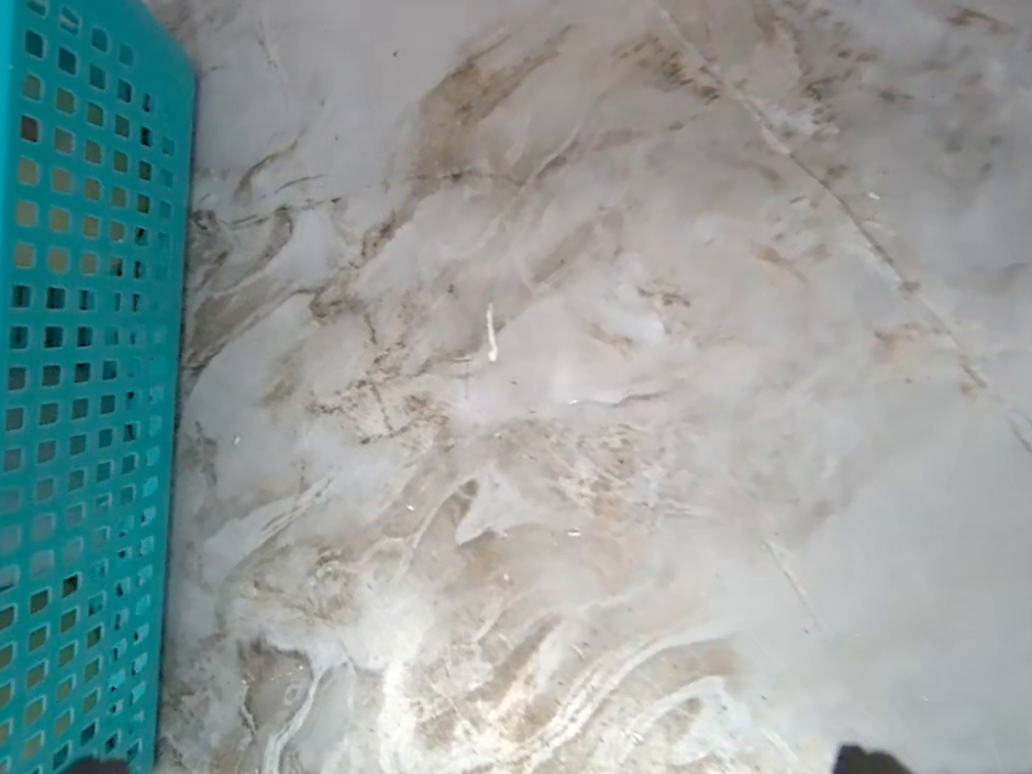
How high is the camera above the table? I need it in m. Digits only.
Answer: 0.236
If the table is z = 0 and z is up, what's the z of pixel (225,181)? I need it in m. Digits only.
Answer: 0.000
